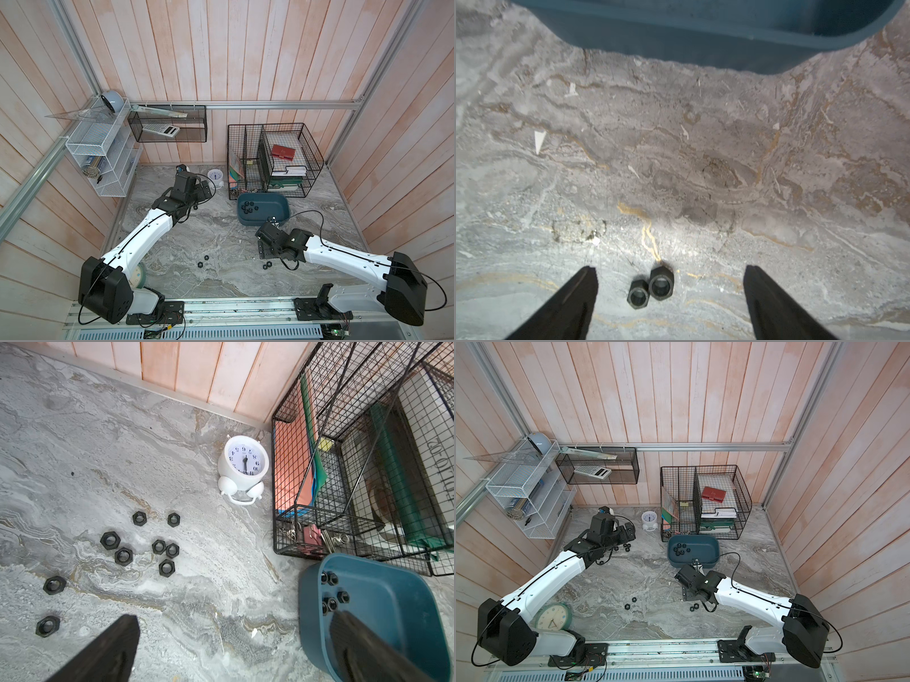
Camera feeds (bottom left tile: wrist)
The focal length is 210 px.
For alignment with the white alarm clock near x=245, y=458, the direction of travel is right.
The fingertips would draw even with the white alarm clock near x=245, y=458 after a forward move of 11.7 in.
